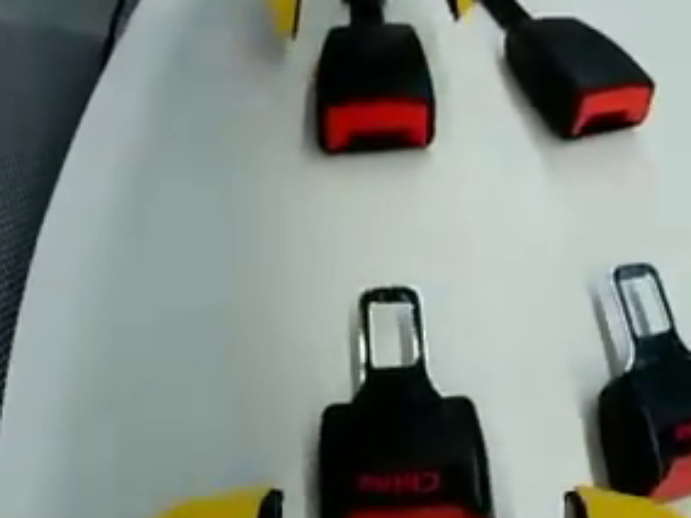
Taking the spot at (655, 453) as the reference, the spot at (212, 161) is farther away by 4.2 in.
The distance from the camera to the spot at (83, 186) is 9.4 in.
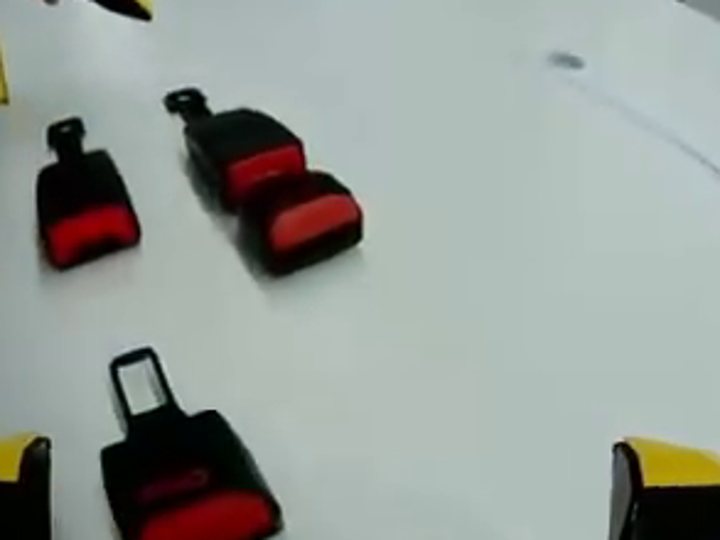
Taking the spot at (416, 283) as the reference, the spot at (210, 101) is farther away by 4.3 in.
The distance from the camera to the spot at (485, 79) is 16.3 in.
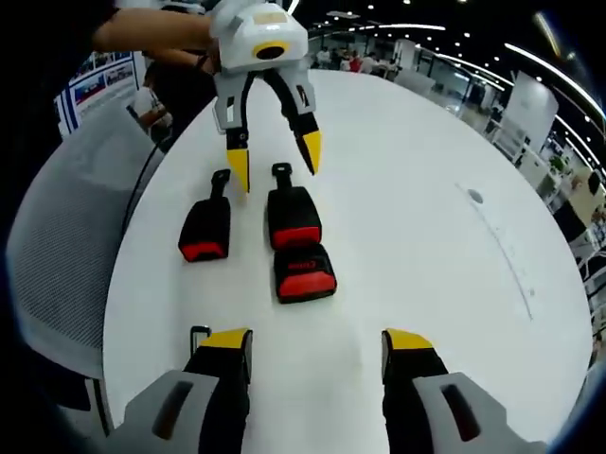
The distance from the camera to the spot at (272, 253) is 8.2 in.
